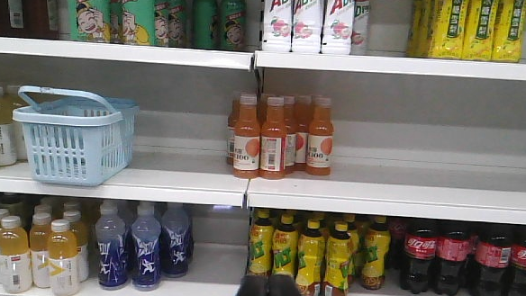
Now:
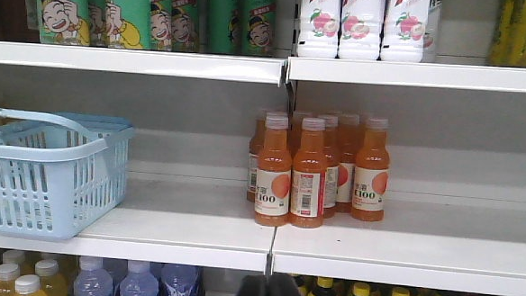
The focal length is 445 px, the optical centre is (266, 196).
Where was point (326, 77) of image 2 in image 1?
[281, 65]
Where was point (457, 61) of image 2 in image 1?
[383, 55]
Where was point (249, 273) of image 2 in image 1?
[229, 226]
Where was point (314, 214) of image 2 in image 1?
[278, 168]
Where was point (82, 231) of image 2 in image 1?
[105, 181]
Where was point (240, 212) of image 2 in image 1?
[222, 171]
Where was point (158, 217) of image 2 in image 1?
[159, 173]
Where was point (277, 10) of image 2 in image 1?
[247, 15]
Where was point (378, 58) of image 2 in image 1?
[320, 52]
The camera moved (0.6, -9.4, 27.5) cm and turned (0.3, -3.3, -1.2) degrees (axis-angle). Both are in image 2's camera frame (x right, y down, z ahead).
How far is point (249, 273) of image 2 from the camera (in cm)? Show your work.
In image 1: (229, 226)
Lens distortion: small
With the camera's turn undone = (229, 226) rotated by (-0.3, 3.3, 1.2) degrees = (254, 228)
Shift in y = 228 - 273 = -45 px
Pixels from centre = 228 - 196 = 32 px
Depth = (focal length * move down - pixels from centre * move ahead) / shift = (445 * (-9.4) - 32 * 27.5) / (-45) = (-4183 - 880) / (-45) = -5063 / (-45) = 112.5 cm
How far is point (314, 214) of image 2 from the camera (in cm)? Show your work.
In image 1: (278, 168)
Lens distortion: small
With the camera's turn undone = (278, 168) rotated by (-0.3, 3.3, 1.2) degrees = (304, 171)
Shift in y = 171 - 214 = -43 px
Pixels from centre = 171 - 196 = -25 px
Depth = (focal length * move down - pixels from centre * move ahead) / shift = (445 * (-9.4) - (-25) * 27.5) / (-43) = (-4183 - (-687.5)) / (-43) = -3495.5 / (-43) = 81.3 cm
